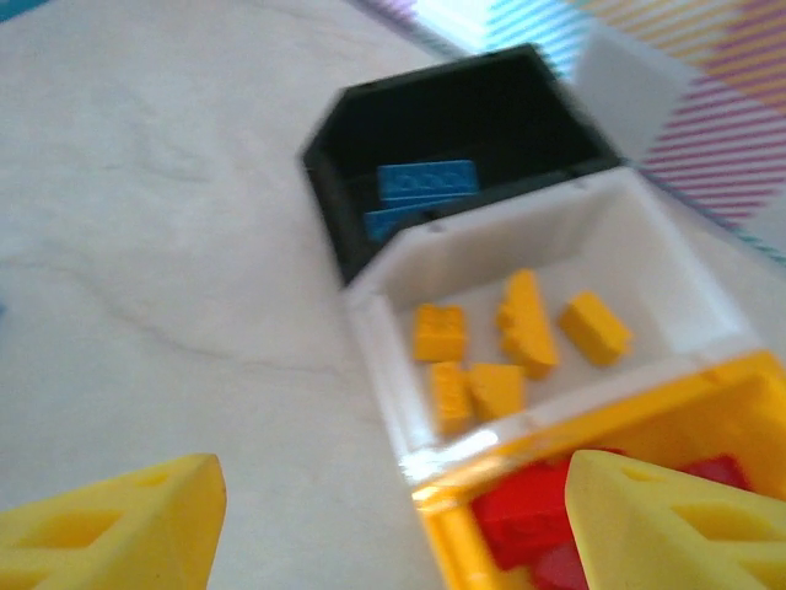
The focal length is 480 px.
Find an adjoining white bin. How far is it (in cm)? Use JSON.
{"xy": [596, 232], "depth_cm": 30.8}
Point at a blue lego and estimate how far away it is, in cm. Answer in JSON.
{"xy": [432, 178], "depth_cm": 34.7}
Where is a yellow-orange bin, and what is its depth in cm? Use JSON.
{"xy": [727, 408], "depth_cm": 24.1}
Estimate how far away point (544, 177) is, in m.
0.279
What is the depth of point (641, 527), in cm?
6.7
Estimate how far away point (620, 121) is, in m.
0.380
